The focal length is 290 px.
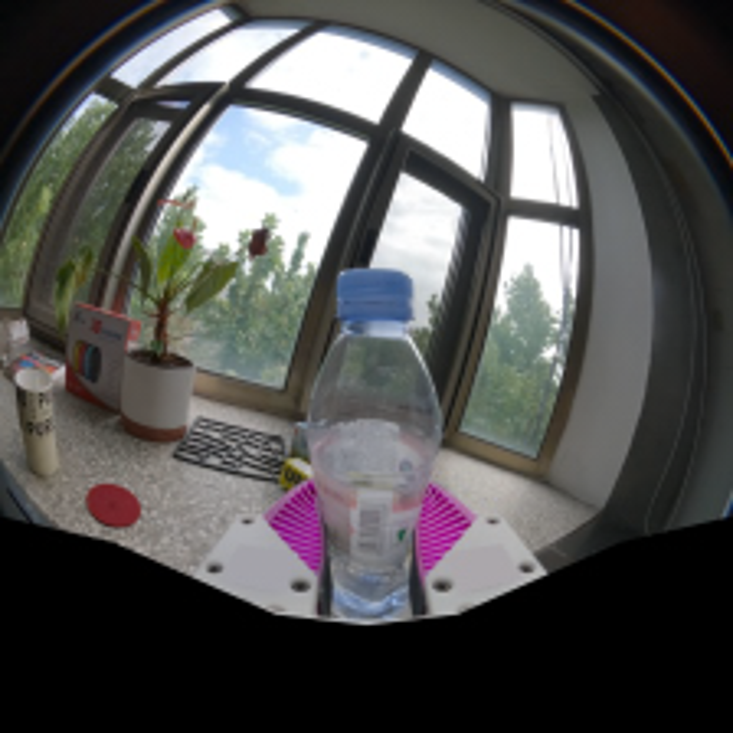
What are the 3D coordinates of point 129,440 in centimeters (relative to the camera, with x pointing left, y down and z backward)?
(44.4, 13.9, -37.5)

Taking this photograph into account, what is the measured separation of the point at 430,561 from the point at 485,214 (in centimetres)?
128.9

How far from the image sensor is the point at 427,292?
1051 millimetres

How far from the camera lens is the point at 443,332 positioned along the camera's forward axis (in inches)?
42.99

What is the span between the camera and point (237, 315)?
833mm

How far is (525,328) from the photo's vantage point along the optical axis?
3.394ft

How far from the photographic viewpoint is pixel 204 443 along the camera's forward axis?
1.675 feet

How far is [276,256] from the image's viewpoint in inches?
33.34

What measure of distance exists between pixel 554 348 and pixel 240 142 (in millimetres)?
1423

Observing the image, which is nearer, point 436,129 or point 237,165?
point 237,165

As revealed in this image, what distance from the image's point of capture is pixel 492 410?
3.563 feet

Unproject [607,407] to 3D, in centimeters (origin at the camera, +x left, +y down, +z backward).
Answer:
(-86.4, 15.1, -74.0)

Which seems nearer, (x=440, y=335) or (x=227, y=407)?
(x=227, y=407)

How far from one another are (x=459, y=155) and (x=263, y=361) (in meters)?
1.282

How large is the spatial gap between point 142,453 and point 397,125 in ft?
4.572

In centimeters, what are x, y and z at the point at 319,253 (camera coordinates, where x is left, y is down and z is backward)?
(16.0, -37.5, -90.0)

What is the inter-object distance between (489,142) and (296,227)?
4.001 feet

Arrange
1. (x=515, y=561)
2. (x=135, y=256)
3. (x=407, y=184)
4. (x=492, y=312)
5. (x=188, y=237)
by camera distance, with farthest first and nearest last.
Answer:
1. (x=492, y=312)
2. (x=407, y=184)
3. (x=135, y=256)
4. (x=188, y=237)
5. (x=515, y=561)

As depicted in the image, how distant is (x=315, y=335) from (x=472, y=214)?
2.788ft

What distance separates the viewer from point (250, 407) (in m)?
0.864

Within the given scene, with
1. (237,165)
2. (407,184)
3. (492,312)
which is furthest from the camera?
(492,312)

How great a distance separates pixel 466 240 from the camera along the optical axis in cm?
106.7
